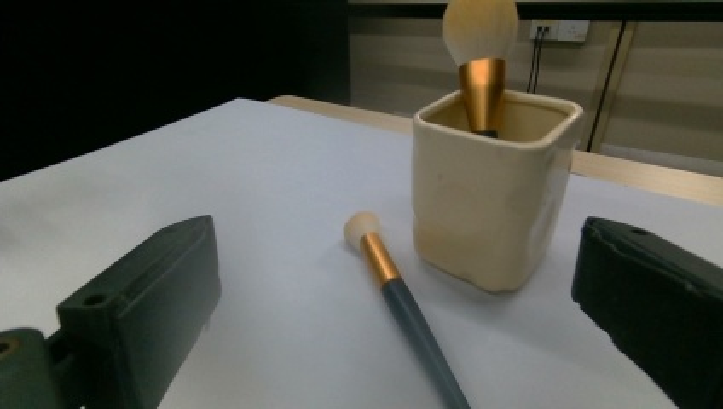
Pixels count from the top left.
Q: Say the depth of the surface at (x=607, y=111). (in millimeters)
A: 1251 millimeters
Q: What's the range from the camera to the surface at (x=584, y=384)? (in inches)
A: 7.4 inches
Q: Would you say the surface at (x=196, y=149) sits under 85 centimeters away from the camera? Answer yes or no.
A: Yes
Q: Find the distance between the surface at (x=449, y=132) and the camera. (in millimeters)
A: 202 millimeters
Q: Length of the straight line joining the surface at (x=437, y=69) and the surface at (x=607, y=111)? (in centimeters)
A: 63.3 centimeters
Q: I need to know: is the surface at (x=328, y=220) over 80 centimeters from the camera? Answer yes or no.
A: No
